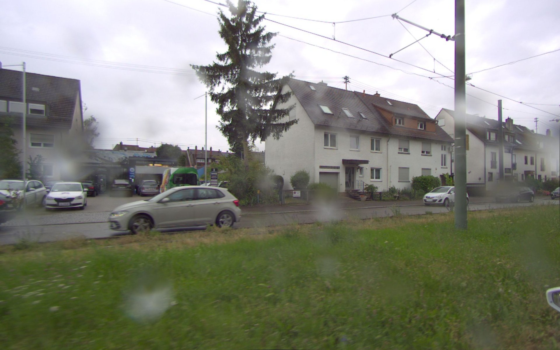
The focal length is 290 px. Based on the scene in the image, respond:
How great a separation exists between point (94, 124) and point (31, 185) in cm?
3504

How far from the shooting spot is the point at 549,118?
2028cm

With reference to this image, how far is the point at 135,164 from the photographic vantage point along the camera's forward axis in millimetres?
32048

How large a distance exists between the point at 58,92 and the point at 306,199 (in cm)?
3135

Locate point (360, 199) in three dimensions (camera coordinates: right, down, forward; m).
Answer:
(6.61, 1.76, 24.11)

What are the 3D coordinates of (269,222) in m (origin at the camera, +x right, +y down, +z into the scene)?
(-0.43, 1.43, 9.34)

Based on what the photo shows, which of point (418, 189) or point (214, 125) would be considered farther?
point (418, 189)

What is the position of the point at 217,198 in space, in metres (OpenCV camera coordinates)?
(-2.15, 0.69, 9.58)

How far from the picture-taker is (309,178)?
83.4 ft

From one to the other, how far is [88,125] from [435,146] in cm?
4998

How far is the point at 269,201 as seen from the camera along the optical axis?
770 inches

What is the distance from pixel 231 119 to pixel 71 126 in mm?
25036

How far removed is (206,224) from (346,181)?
21501mm

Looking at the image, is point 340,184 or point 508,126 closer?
point 340,184

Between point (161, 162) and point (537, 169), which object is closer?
point (161, 162)

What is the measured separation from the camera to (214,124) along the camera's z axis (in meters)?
20.8

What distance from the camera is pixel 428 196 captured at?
70.9ft

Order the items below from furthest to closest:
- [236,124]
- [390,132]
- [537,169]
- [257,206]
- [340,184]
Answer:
1. [537,169]
2. [390,132]
3. [340,184]
4. [236,124]
5. [257,206]

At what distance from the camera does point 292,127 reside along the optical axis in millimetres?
27885

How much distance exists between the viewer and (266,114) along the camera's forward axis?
2073 cm

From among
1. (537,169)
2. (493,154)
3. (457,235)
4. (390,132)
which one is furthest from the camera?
(537,169)

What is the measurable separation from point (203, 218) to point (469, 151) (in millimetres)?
42696

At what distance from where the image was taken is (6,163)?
26.1 m
